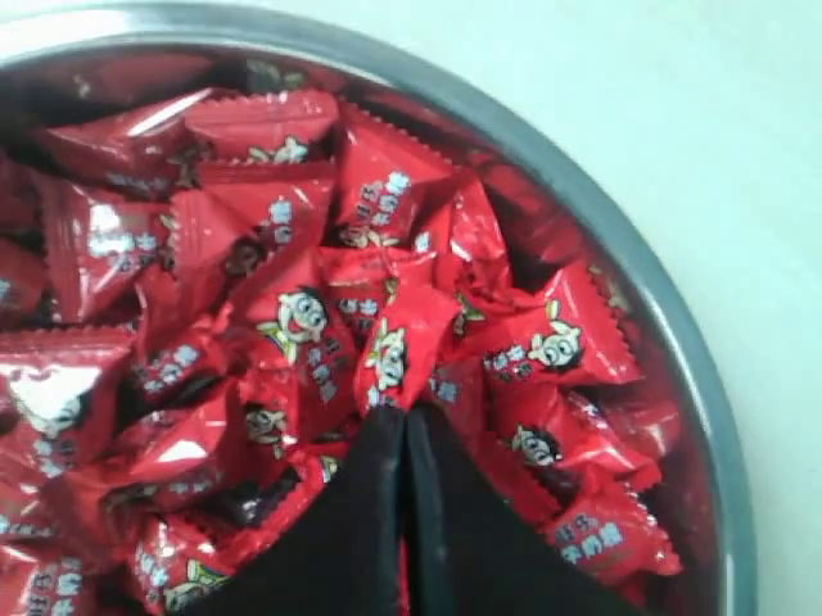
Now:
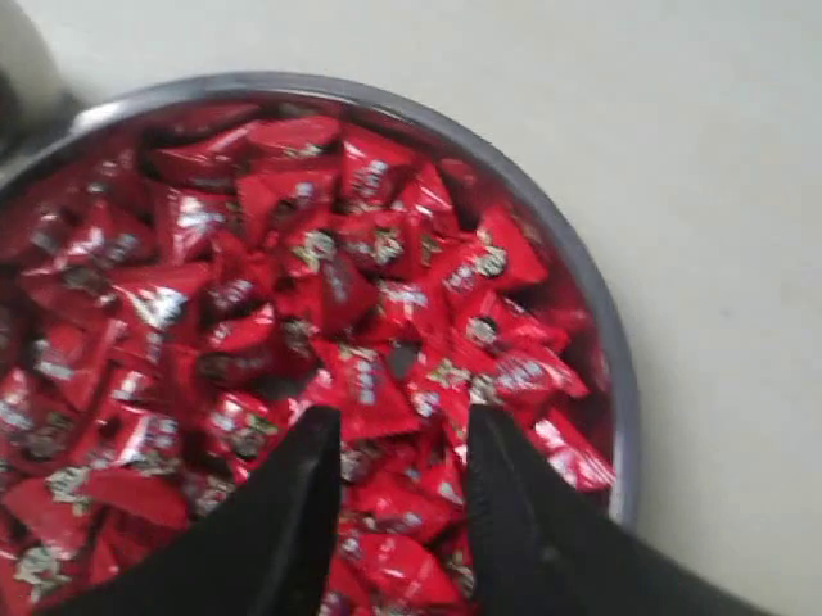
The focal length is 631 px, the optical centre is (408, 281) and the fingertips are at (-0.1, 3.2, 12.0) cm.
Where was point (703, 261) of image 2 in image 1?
out of view
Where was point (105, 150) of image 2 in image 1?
out of view
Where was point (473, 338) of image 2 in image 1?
[519, 453]
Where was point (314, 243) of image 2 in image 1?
[291, 312]
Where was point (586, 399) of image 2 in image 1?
[676, 574]
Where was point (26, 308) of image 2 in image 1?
out of view
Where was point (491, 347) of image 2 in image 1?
[545, 470]
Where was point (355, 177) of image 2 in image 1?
[360, 195]
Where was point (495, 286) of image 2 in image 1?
[558, 382]
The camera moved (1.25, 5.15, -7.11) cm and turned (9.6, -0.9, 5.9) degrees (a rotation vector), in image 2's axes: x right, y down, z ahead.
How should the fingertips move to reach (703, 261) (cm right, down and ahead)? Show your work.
Same point in image 1: out of view, so can't triangulate
Depth ≈ 25.4 cm
Right of the camera ≈ 11.7 cm
Down from the camera ≈ -0.8 cm
From the fingertips = (right, down, depth) − fingertips = (11.7, -0.8, 25.4) − (-0.1, 3.2, 12.0) = (11.8, -4.0, 13.4) cm
Between the fingers? no
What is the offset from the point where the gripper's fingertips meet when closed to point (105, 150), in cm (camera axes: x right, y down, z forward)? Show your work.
Same point in image 1: out of view, so can't triangulate
Depth ≈ 20.0 cm
Right of the camera = (x − centre x) × depth / focal length = (105 − 408) × 20.0 / 631 = -9.6 cm
Down from the camera = (y − centre y) × depth / focal length = (150 − 281) × 20.0 / 631 = -4.2 cm
From the fingertips = (right, down, depth) − fingertips = (-9.6, -4.2, 20.0) − (-0.1, 3.2, 12.0) = (-9.5, -7.4, 8.0) cm
Between the fingers? no
